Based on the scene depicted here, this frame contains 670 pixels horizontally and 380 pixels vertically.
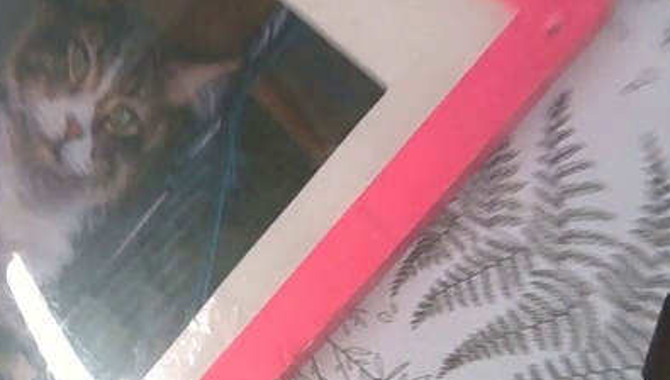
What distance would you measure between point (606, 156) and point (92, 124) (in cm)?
19.9

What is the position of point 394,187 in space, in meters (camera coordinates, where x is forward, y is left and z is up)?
(0.249, -0.020, 0.001)

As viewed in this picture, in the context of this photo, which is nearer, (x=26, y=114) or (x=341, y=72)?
(x=341, y=72)

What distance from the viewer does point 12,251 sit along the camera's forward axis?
311 millimetres

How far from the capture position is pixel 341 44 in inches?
10.44

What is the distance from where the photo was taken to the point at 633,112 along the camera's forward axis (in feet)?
0.778

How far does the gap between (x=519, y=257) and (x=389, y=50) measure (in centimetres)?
8.4

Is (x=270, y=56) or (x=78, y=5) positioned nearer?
(x=270, y=56)

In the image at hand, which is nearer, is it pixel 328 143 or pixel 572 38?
pixel 572 38

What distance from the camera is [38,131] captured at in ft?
1.022

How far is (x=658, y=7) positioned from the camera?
0.776 feet

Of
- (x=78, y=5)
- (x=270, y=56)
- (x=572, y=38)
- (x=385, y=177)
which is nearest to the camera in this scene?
(x=572, y=38)

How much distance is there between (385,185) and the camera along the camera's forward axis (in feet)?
0.823

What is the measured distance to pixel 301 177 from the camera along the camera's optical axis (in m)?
0.265

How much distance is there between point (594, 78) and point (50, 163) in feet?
0.722

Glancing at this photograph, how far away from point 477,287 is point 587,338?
3.6 centimetres

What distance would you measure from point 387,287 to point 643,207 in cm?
8.7

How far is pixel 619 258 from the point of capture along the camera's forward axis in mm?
236

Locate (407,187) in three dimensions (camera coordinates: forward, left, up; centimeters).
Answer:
(24.7, -2.4, 0.1)

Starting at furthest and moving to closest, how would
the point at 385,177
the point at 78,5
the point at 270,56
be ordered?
the point at 78,5, the point at 270,56, the point at 385,177

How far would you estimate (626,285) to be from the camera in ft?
0.770

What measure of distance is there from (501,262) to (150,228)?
13.4 cm

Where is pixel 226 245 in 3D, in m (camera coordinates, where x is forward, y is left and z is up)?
(0.274, 0.041, -0.020)
